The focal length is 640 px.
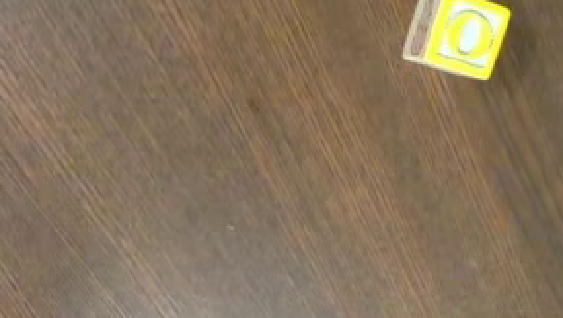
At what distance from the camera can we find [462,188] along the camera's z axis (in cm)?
30.3

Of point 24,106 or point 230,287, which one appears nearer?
point 24,106

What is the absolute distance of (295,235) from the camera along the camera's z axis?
0.977ft

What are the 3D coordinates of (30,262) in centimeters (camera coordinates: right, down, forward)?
(-11.0, 4.6, 28.5)

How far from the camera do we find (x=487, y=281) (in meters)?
0.315

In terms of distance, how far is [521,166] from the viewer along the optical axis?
0.305 m

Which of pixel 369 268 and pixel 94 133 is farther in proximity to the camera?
pixel 369 268

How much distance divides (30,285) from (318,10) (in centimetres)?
17.5

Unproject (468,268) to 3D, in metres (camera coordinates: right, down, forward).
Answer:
(0.095, 0.055, 0.312)

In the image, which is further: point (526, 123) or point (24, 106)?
point (526, 123)

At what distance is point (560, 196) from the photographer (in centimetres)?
31.1

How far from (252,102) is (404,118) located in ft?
0.232

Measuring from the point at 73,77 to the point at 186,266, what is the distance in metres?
0.095

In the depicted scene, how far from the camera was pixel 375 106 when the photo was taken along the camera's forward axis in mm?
291

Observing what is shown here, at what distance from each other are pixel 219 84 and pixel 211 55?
0.013 m

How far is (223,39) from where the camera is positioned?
0.277 meters

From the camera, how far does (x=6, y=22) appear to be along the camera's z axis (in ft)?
0.873

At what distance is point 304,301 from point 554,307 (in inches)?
5.37

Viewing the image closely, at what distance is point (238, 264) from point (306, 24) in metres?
0.113

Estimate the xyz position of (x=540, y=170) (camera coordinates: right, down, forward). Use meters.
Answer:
(0.130, 0.006, 0.307)

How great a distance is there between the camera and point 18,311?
0.945ft
